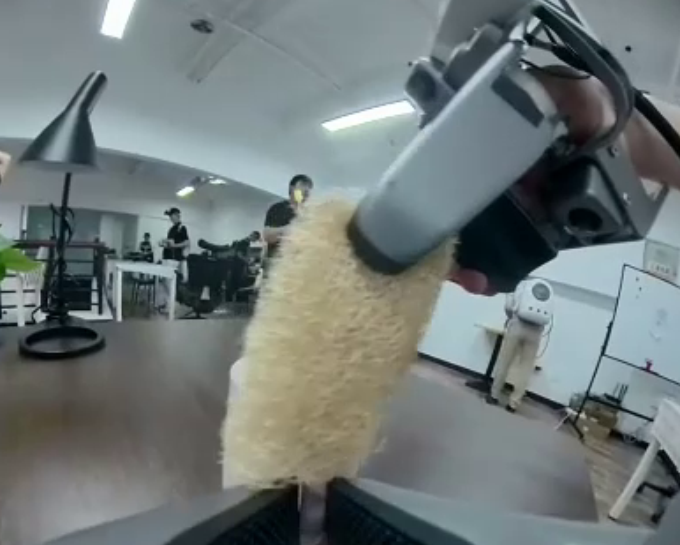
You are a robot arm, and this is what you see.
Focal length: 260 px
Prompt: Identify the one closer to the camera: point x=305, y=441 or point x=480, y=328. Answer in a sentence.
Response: That would be point x=305, y=441.

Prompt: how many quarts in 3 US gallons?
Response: There are 12 quarts in 3 US gallons.

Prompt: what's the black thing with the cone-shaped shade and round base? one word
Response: Lamp

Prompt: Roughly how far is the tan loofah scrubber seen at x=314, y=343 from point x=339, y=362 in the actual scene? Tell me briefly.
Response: ~1.1 centimeters

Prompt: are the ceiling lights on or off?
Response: The ceiling lights are on.

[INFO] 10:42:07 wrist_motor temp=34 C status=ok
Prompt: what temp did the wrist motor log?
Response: 34 C

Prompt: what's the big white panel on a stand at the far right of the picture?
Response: It's a whiteboard.

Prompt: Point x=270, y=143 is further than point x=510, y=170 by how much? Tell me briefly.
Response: Looks like 384.0 centimeters.

